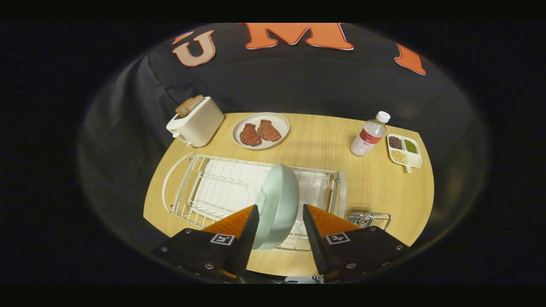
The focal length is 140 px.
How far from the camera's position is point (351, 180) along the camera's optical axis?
1.130 ft

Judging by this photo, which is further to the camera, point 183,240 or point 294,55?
point 294,55

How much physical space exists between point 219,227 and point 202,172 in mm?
368

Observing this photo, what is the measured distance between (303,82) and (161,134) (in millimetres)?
951

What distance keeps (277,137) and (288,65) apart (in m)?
0.28

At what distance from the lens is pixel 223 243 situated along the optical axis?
6.8cm

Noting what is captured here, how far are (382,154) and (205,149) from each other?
1.991 ft

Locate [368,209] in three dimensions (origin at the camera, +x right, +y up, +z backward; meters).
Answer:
(0.252, -0.161, -0.302)

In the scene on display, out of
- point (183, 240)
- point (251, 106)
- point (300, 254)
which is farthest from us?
point (251, 106)

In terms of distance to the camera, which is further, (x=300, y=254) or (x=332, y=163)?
(x=332, y=163)

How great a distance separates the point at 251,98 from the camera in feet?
1.64

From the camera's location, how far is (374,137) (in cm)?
26.8

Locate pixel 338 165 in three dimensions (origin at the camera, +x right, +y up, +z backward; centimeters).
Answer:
(17.2, -2.0, -36.9)

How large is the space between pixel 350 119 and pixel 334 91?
12.7 centimetres

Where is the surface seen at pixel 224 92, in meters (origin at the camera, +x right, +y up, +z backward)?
(-0.219, 0.315, -0.488)

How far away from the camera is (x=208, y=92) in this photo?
0.49m

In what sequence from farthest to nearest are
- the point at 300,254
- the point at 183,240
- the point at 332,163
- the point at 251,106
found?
1. the point at 251,106
2. the point at 332,163
3. the point at 300,254
4. the point at 183,240

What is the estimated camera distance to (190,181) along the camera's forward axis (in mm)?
401

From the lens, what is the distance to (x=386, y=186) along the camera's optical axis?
1.028 feet

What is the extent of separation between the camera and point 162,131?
0.69m

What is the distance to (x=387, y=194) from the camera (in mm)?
304

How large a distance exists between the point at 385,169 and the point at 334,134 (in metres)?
0.21
